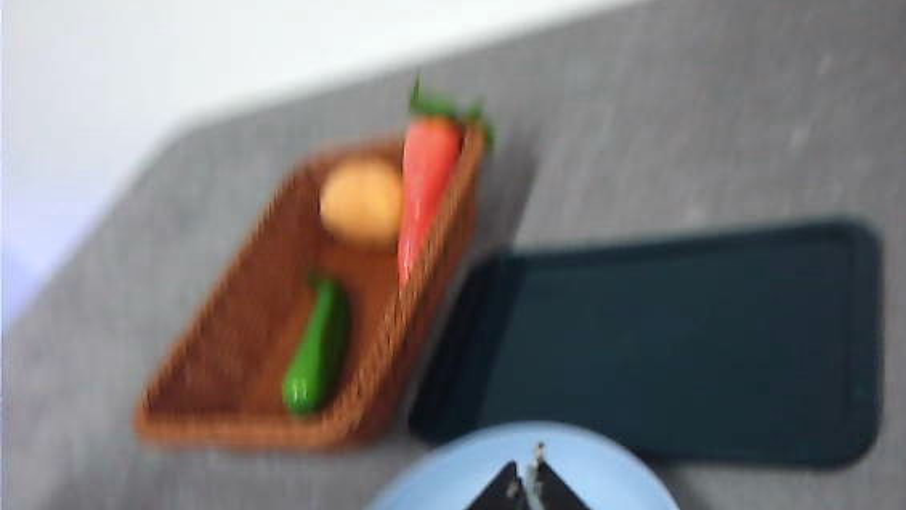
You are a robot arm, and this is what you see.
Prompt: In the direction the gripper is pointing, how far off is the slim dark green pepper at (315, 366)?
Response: 33.0 cm

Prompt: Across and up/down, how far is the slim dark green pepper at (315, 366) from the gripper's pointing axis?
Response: left 14.0 cm, then down 11.9 cm

